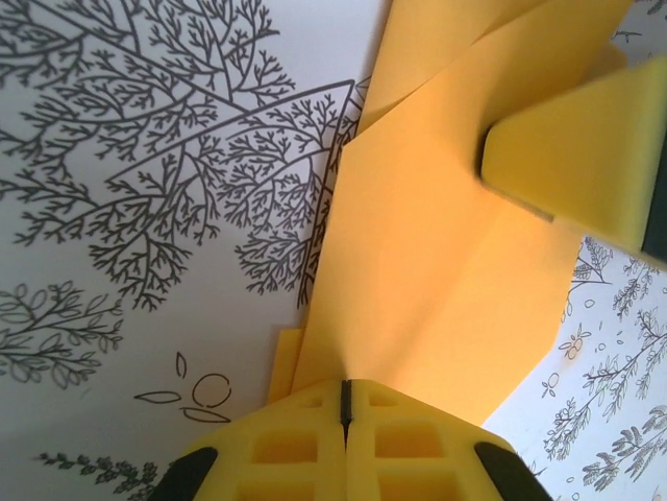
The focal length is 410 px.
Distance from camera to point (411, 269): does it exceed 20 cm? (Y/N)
N

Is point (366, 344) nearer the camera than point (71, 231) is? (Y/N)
N

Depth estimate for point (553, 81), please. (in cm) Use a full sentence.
The camera sees point (553, 81) at a depth of 11.3 cm.

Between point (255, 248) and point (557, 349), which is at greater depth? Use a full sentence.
Comparing how far point (255, 248) and point (557, 349) are from the camera, the farther is point (557, 349).

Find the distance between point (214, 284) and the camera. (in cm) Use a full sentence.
As far as I can tell, point (214, 284) is 7.6 cm from the camera.

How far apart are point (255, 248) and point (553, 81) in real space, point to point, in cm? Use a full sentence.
A string stretched from point (255, 248) to point (553, 81) would measure 9.6 cm.

